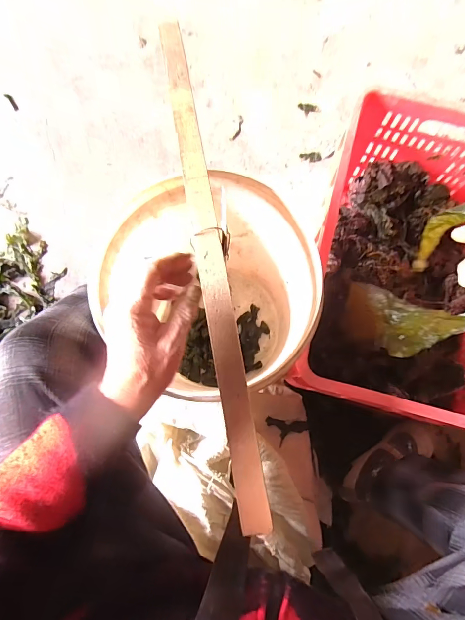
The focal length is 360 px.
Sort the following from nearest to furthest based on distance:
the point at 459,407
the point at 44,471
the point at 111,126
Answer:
the point at 44,471 < the point at 459,407 < the point at 111,126

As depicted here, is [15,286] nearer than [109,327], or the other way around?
[109,327]

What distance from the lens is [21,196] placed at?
87.8cm

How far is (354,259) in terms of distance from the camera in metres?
0.682

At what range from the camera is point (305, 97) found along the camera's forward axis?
0.946m

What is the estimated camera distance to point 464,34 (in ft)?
3.196

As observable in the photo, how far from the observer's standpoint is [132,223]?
51.9 centimetres

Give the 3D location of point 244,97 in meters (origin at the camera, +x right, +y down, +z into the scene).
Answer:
(0.032, -0.560, 0.948)

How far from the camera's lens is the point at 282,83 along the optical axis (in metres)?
0.964

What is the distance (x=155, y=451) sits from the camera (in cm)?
61.8

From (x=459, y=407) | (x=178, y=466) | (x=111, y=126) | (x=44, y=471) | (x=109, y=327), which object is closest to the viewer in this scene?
(x=44, y=471)

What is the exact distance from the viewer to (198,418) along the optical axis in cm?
62.6

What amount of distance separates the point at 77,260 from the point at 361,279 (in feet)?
2.091

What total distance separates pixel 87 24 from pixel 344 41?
693 millimetres

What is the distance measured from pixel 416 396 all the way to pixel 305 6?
3.564ft

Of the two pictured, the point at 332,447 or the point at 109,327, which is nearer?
the point at 109,327

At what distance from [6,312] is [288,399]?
2.127ft

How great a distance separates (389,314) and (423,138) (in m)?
0.424

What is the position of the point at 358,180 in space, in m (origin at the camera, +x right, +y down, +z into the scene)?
(0.268, -0.274, 0.762)

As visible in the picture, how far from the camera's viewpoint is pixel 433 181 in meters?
0.735

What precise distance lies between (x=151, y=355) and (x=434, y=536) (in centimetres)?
45.1

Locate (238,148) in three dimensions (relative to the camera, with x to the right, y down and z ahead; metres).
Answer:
(0.014, -0.407, 0.907)

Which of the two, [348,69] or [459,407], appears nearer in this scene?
[459,407]
